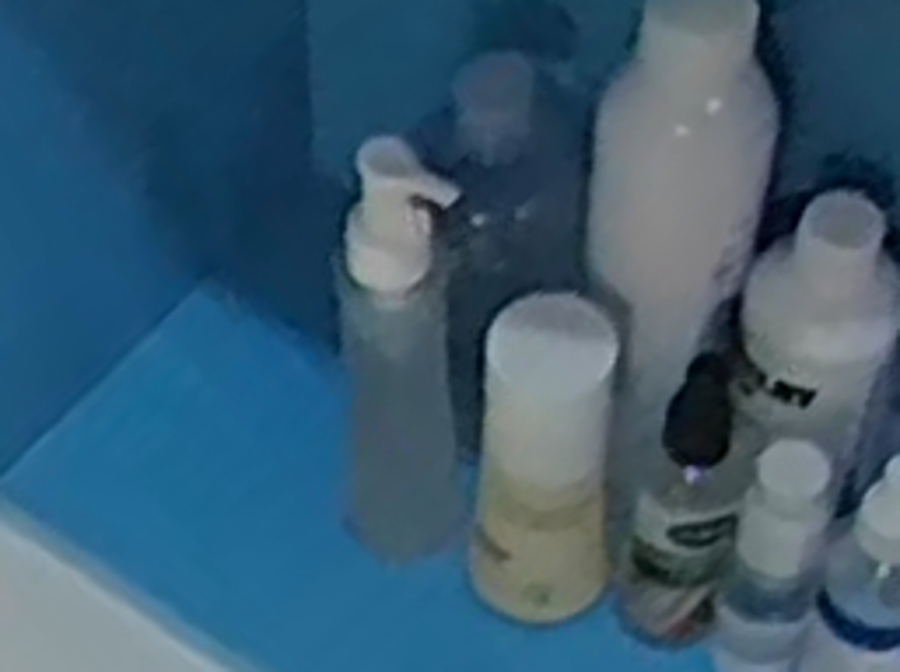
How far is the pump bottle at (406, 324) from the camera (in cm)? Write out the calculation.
Edge pixels: (393, 135), (400, 562)
Actual span: about 14.9 cm
Span in pixels = sqrt((400 - 393)^2 + (562 - 135)^2) = 427 px
Focal length: about 2140 px
Distance = focal length * actual span / span in pixels = 2140 * 14.9 / 427 = 74.7 cm
